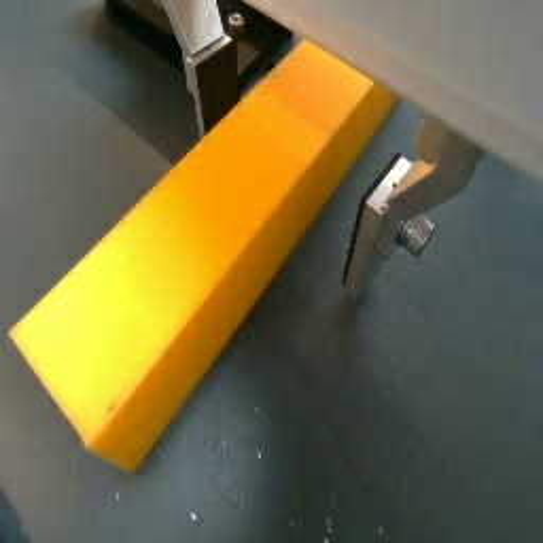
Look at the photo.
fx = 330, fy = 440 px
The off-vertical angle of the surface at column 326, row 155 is 1°.
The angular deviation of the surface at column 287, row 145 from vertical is 90°.
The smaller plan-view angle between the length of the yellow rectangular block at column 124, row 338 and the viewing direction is 36°.
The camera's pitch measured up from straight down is 31°.
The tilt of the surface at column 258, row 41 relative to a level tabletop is 1°.
